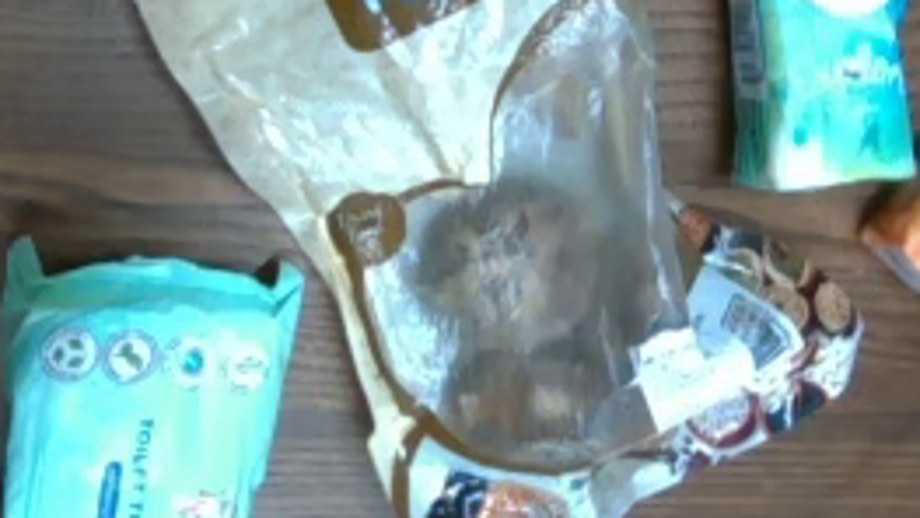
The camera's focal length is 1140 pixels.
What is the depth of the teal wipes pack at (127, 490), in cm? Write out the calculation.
Physical size: about 6.4 cm
Edges: (8, 473), (251, 508)
Apparent size = sqrt((251 - 8)^2 + (508 - 473)^2) = 246 px
Depth = focal length * physical size / apparent size = 1140 * 6.4 / 246 = 29.7 cm
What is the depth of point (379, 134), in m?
0.30
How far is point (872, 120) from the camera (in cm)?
33.0
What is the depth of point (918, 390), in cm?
39.3
